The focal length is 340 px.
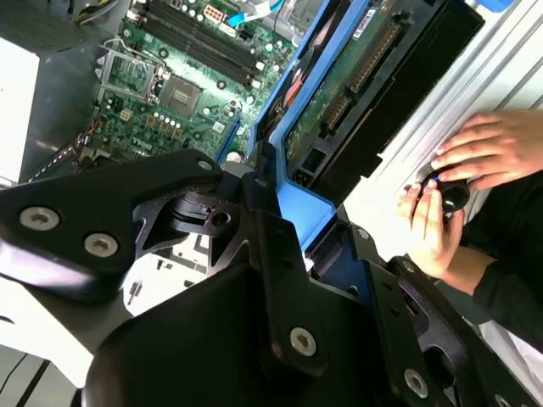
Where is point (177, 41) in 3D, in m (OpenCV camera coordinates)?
(-0.105, -0.181, 0.378)

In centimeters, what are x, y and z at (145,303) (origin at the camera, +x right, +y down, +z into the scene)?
(-23.6, 19.3, 63.0)

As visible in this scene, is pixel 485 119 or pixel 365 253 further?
pixel 485 119

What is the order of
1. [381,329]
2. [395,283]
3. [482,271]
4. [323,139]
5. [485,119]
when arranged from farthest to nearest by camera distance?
[482,271], [485,119], [323,139], [395,283], [381,329]

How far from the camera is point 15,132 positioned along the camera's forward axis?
292 millimetres

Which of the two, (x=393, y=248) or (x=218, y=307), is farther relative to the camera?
(x=393, y=248)

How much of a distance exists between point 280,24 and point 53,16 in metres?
0.238

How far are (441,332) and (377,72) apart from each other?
8.8cm

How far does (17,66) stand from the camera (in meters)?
0.263

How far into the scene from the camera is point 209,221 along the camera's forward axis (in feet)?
0.374

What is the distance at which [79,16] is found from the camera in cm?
35.7

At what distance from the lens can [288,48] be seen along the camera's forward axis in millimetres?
385

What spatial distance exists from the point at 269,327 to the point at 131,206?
0.143 ft

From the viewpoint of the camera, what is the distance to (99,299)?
0.067m

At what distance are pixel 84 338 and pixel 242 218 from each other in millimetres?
55

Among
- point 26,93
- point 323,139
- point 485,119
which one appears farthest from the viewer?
point 485,119

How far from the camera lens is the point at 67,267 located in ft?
0.201

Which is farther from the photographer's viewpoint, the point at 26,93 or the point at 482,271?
the point at 482,271

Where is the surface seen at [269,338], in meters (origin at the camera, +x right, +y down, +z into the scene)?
(0.000, 0.026, 0.064)

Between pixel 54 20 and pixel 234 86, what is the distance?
0.194m

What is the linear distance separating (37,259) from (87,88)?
38.6 cm

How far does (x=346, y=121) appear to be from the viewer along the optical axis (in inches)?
5.01

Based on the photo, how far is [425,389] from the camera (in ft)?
0.231
